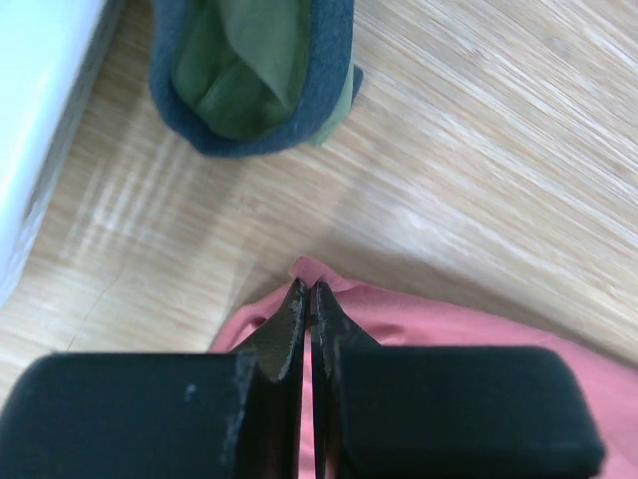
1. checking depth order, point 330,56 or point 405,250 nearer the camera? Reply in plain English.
That would be point 330,56.
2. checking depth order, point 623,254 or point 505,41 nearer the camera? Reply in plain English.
That would be point 505,41.
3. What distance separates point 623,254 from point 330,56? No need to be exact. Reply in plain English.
It comes to 7 in.
